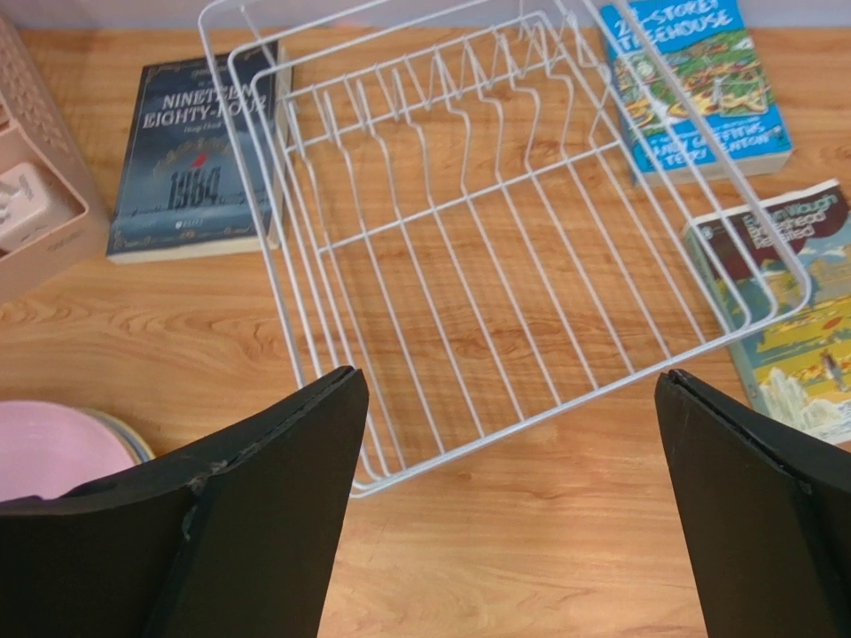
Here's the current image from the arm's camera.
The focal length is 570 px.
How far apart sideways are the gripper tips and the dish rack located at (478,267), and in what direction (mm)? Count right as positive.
-25
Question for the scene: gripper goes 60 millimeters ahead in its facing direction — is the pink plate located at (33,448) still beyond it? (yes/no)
Yes.
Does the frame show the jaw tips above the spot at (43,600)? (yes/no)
Yes.
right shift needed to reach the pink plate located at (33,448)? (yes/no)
No.
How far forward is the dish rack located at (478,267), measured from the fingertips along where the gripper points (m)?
0.258
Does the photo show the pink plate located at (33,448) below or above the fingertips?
Below.
